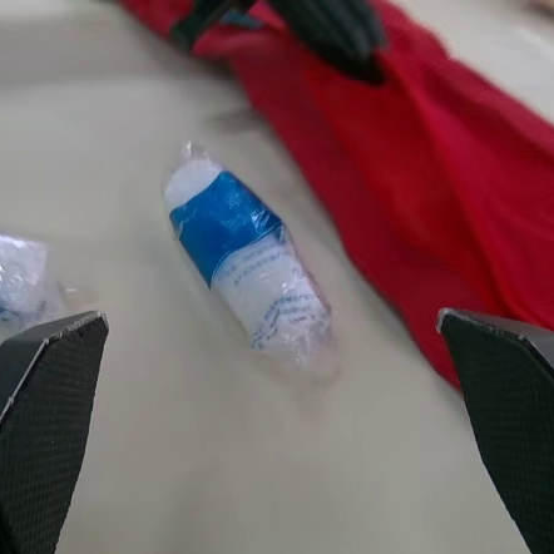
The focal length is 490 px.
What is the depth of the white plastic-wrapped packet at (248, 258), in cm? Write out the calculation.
Actual size ≈ 10.4 cm
Edges: (180, 162), (329, 372)
Size in pixels = sqrt((329 - 180)^2 + (372 - 162)^2) = 257 px
Distance from the camera = focal length * actual size / size in pixels = 490 * 10.4 / 257 = 19.8 cm
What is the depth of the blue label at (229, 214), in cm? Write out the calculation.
Actual size ≈ 3.5 cm
Edges: (187, 251), (255, 194)
Size in pixels = sqrt((255 - 187)^2 + (251 - 194)^2) = 89 px
Distance from the camera = focal length * actual size / size in pixels = 490 * 3.5 / 89 = 19.3 cm
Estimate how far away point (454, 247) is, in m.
0.21
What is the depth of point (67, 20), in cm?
29.7
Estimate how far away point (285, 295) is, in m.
0.17
